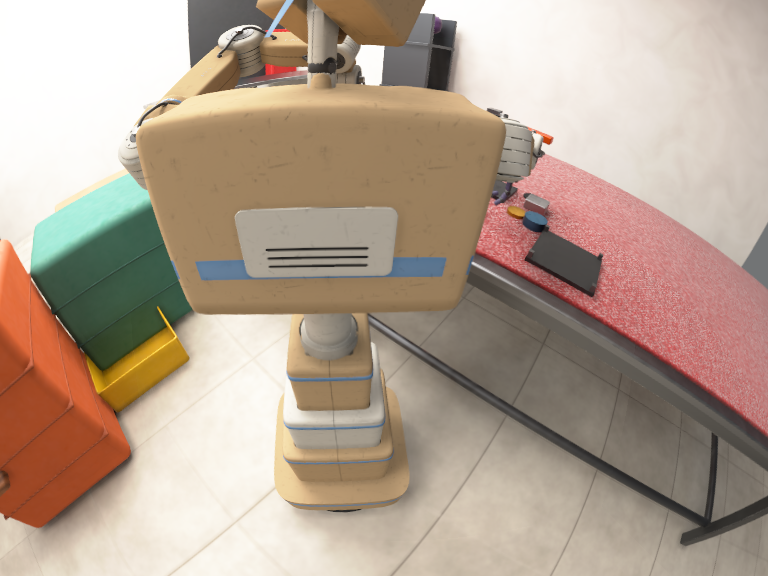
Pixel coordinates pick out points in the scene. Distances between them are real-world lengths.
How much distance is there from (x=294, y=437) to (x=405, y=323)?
3.823ft

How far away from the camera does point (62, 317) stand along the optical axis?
1025 millimetres

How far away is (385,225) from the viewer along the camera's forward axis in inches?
14.61

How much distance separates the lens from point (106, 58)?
2.142 m

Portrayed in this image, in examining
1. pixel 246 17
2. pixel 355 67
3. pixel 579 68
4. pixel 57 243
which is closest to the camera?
pixel 355 67

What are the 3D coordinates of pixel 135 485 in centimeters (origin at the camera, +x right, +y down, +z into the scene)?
(-114.5, 91.0, 97.3)

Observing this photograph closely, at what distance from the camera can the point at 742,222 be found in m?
1.665

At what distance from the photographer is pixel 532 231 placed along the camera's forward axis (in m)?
1.049

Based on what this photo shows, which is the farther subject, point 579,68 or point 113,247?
point 579,68

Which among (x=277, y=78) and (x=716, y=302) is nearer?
(x=716, y=302)

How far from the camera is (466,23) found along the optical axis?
8.371ft

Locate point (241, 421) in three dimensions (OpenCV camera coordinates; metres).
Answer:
(-0.670, 0.628, 1.328)

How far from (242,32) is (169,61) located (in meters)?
4.352

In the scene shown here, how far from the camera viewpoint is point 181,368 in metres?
1.483

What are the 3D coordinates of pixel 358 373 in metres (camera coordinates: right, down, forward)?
(-0.052, 0.175, 0.642)

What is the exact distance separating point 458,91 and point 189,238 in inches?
143.85

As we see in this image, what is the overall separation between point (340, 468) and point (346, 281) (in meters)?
0.738

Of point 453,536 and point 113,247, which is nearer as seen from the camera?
point 453,536

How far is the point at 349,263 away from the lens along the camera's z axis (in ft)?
1.323

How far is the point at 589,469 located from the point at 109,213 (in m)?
2.689

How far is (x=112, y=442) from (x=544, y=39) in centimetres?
431.2

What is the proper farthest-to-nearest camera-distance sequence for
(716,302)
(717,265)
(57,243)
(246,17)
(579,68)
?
(246,17) → (579,68) → (717,265) → (57,243) → (716,302)

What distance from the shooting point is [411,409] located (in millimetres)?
1466
